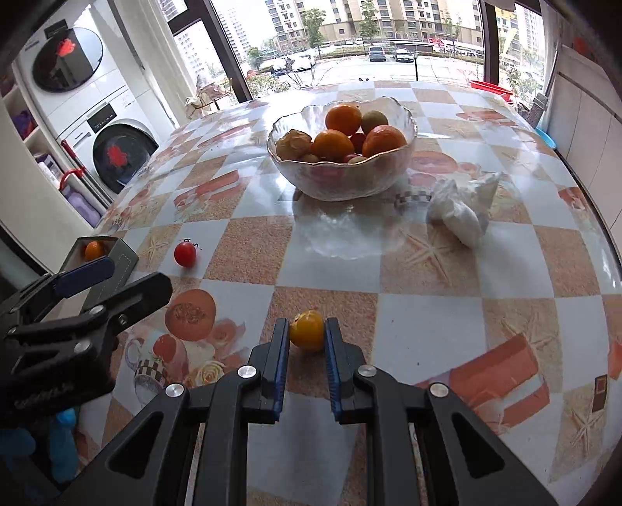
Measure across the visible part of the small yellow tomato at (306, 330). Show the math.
Real size ≈ 2.1 cm
Edge pixels: (306, 310), (306, 351)
Size in the image = 351 − 310 = 41 px
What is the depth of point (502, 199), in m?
0.142
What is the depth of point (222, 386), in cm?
6.6
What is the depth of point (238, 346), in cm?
13.7
